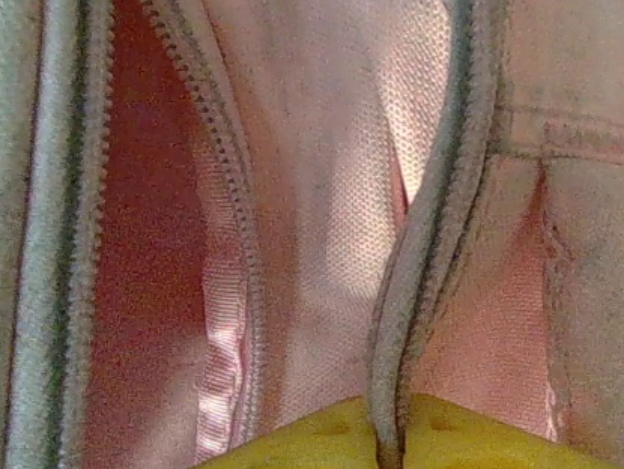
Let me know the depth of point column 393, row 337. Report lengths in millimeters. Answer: About 79 millimeters
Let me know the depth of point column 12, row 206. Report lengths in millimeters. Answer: About 73 millimeters
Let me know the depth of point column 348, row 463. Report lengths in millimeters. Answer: About 71 millimeters
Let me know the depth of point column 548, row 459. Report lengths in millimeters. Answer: About 68 millimeters
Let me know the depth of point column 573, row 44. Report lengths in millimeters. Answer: About 84 millimeters
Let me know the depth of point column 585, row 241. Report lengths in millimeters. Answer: About 81 millimeters
